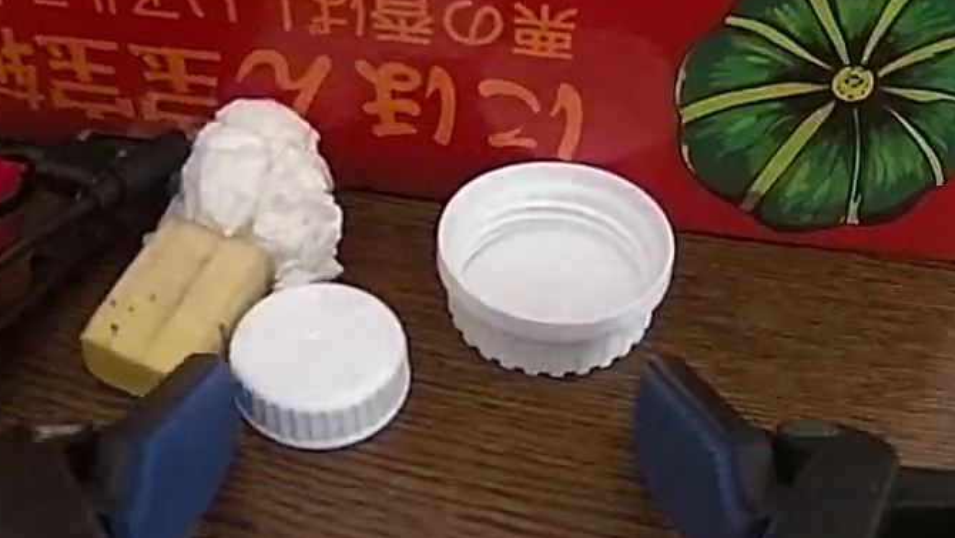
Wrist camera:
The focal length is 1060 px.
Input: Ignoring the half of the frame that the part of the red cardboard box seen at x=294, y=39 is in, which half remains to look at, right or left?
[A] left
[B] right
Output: B
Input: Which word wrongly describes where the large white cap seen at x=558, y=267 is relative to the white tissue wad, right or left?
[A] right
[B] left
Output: B
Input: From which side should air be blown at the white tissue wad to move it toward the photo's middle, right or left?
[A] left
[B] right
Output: A
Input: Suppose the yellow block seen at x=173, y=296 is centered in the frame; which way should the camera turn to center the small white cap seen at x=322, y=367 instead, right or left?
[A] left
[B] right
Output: B
